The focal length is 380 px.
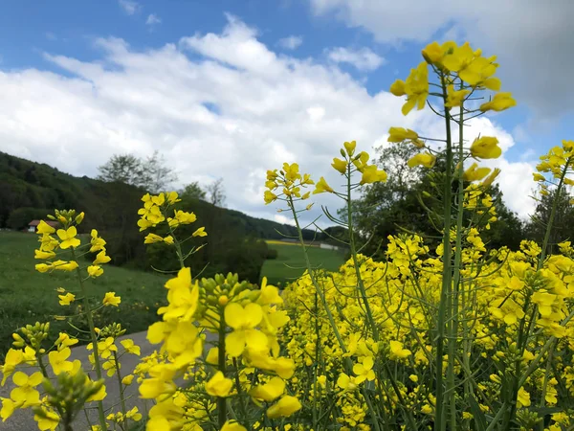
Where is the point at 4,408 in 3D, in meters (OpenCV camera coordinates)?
(-1.18, 0.80, 1.59)

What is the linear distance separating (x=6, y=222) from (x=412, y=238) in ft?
199

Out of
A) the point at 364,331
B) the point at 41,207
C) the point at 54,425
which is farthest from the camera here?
the point at 41,207

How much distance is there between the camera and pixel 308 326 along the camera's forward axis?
4453mm

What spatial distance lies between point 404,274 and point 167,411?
212 cm

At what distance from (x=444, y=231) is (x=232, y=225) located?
2842cm

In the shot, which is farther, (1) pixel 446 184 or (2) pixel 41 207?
(2) pixel 41 207

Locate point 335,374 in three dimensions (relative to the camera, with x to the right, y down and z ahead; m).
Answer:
(0.56, 1.84, 4.44)

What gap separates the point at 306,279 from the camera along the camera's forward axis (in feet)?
11.9

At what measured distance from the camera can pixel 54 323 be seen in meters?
9.95

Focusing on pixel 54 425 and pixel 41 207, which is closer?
pixel 54 425

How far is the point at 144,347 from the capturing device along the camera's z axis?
1017cm

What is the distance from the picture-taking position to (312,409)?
2.97 metres

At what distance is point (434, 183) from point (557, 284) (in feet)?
2.56

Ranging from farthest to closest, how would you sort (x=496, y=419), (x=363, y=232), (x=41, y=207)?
(x=41, y=207) → (x=363, y=232) → (x=496, y=419)

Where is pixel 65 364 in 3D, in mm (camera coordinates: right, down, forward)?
(-1006, 676, 1737)

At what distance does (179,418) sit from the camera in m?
1.17

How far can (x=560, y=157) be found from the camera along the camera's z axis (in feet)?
10.2

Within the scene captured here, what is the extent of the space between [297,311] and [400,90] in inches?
195

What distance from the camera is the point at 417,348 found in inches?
145

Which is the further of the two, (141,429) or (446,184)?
(141,429)

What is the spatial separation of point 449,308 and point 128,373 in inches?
306

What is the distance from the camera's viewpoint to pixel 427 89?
1332mm
